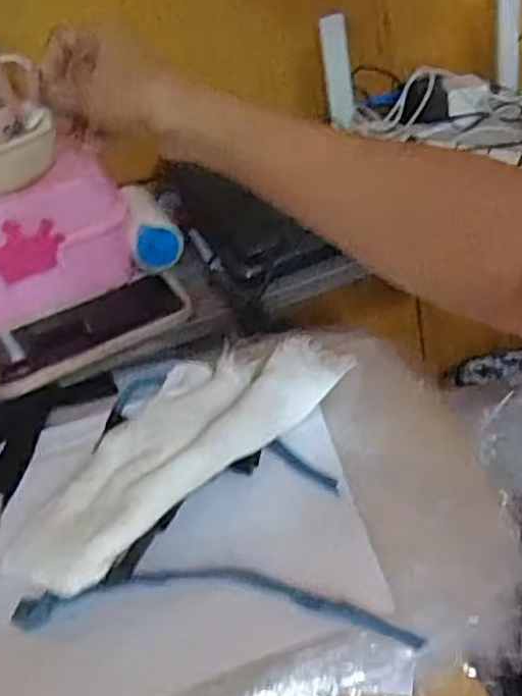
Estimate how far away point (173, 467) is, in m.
0.45
